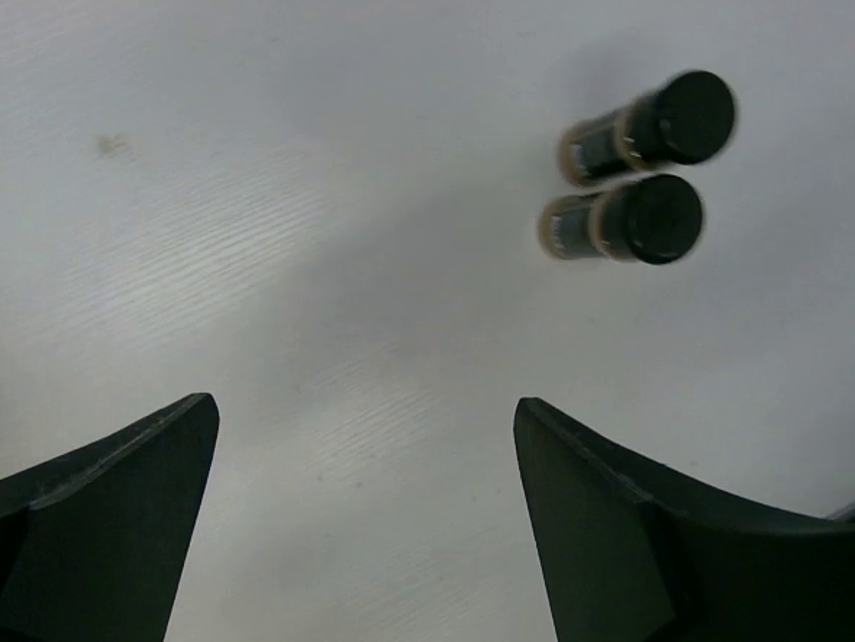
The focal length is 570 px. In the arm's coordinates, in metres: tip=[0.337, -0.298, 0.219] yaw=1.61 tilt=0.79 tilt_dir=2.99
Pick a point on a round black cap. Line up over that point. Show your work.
Round black cap: pixel (693, 105)
Going straight down, the gripper lands at: (317, 334)
Error right in the image ≈ 0.156 m
Error up in the image ≈ 0.111 m
Image right, in the arm's axes = (cos(yaw), sin(yaw)) = (cos(1.61), sin(1.61)) = (-0.039, 0.999)
Image up, in the arm's axes = (-sin(yaw), cos(yaw)) = (-0.999, -0.039)
Move = error right × image right + error up × image up = 0.156 × (-0.039, 0.999) + 0.111 × (-0.999, -0.039) = (-0.117, 0.152) m
New position = tip + move = (0.337, -0.298) + (-0.117, 0.152) = (0.220, -0.146) m
Distance to move = √((-0.117)² + 0.152²) = 0.192 m
Lined up before moving (within 0.02 m)? 0.192 ≥ 0.02, so no
